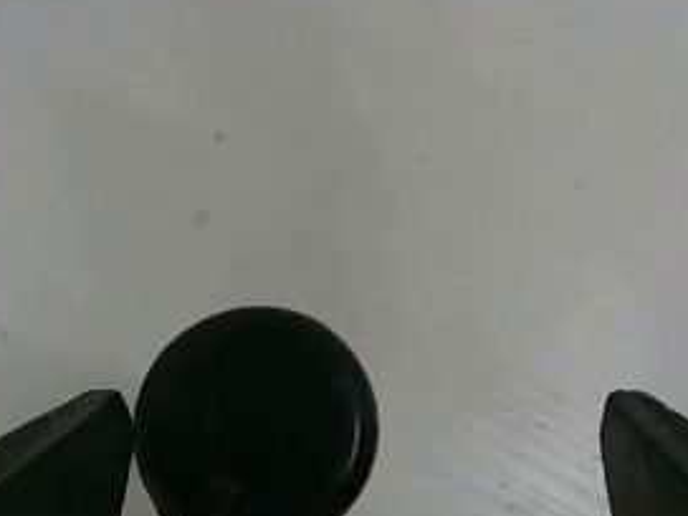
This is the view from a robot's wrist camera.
distance to the spot at x=479, y=454 minus distance to the black-lidded jar located at x=261, y=431 ... 10.7 centimetres
depth reading for the spot at x=547, y=400 ... 27.3 centimetres
distance from camera to the spot at x=494, y=112 ... 29.8 centimetres
the spot at x=8, y=142 z-depth ... 28.9 centimetres
range to the spot at x=289, y=274 ... 28.1 centimetres
the spot at x=135, y=39 depth value ... 30.0 centimetres
